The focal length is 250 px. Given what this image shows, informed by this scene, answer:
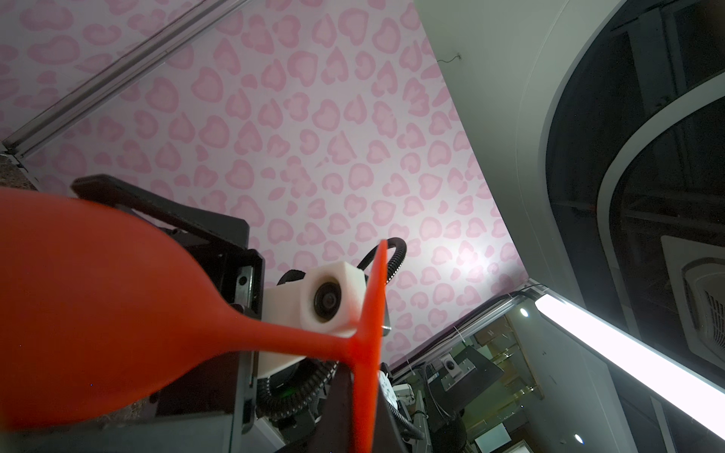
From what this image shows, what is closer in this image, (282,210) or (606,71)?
(282,210)

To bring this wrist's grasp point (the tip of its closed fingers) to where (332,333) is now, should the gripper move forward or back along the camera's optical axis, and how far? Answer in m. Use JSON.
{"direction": "forward", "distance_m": 0.031}

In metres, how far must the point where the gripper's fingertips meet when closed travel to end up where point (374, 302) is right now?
0.025

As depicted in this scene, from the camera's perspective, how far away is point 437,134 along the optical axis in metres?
0.704

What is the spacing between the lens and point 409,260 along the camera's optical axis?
774mm

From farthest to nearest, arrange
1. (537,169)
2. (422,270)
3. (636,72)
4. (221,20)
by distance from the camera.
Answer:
(537,169) → (636,72) → (422,270) → (221,20)

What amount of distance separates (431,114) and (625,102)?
6.594 ft

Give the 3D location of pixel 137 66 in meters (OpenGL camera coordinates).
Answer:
(-0.467, 0.325, -0.550)

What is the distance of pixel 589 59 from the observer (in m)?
1.544

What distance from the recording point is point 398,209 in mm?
738

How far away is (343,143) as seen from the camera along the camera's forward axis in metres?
0.676

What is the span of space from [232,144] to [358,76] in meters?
0.358

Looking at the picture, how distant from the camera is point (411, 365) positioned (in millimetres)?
805

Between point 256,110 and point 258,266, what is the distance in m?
0.563

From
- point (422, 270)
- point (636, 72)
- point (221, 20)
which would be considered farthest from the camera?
point (636, 72)

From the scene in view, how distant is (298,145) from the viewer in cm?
66.0

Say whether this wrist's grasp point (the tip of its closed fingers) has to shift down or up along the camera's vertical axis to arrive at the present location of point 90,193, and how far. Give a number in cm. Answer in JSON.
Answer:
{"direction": "up", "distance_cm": 6.4}

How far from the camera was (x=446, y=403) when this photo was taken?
2.328ft

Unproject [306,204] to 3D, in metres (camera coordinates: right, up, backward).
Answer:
(-0.128, 0.058, -0.698)

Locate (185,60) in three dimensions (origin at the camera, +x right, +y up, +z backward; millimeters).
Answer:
(-383, 355, -581)

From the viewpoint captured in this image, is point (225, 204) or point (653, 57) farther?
point (653, 57)

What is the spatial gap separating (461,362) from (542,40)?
1.825 meters

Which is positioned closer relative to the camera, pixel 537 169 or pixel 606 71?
pixel 606 71

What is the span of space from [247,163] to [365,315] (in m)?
0.650

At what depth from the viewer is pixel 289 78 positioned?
0.620 meters

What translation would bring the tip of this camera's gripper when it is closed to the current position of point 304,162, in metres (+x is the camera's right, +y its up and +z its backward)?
(-0.128, 0.210, -0.579)

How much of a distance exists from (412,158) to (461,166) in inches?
5.94
